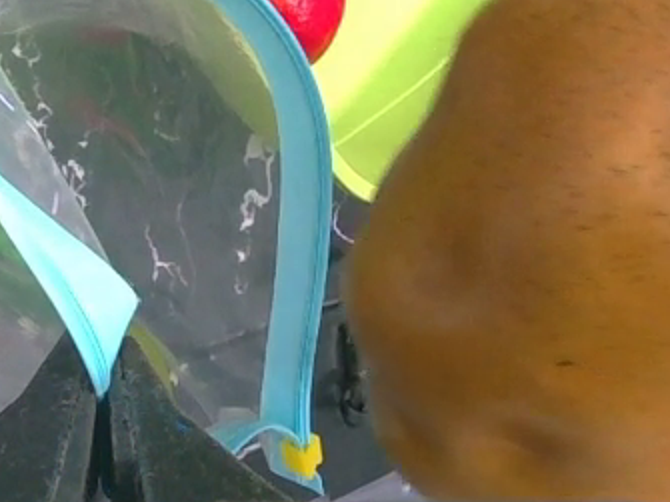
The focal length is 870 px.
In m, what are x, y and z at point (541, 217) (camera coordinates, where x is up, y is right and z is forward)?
(0.004, 0.023, 0.108)

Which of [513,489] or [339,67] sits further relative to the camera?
[339,67]

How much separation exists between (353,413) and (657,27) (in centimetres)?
48.4

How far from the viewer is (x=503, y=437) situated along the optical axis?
0.123 m

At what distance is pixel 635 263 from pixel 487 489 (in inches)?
1.64

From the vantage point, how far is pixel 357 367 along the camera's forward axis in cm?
57.0

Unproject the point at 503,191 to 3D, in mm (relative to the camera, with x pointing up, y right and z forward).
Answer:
(7, 19, 111)

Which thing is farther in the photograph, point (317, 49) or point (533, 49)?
point (317, 49)

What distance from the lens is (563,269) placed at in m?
0.108

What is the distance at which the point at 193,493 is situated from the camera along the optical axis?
7.9 centimetres

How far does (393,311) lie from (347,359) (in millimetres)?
442

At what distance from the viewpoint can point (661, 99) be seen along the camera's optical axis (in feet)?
0.349

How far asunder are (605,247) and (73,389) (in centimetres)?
6.5

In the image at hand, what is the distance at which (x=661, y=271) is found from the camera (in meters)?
0.105

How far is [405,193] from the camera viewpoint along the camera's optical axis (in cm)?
12.4

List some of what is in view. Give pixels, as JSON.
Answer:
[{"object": "light-blue zipper", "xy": [293, 161]}]

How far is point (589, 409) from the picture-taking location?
0.114m
